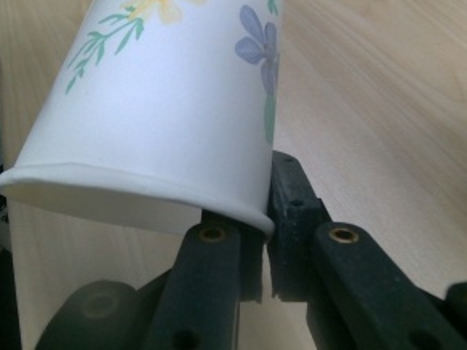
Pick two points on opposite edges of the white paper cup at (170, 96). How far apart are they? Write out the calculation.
True size: about 5.5 cm
Opposite edges: (52, 91), (274, 101)
Size in the image = sqrt((274 - 52)^2 + (101 - 91)^2) = 222 px
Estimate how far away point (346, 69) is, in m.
0.20
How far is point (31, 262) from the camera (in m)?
0.17
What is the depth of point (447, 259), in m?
0.14
